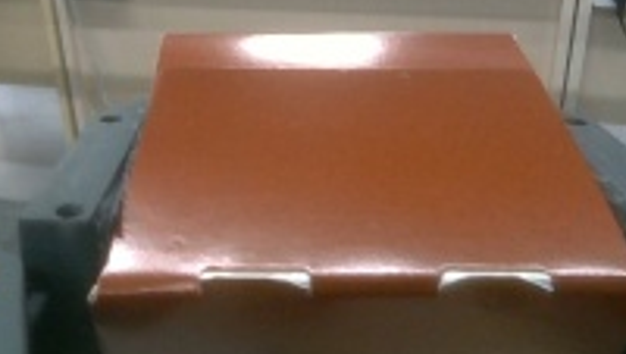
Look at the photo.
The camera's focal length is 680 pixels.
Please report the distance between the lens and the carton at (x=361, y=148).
83 mm

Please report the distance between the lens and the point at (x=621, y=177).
86 mm

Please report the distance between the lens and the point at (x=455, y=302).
70 mm

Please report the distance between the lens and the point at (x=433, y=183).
79 mm

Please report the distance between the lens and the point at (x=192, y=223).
72 mm

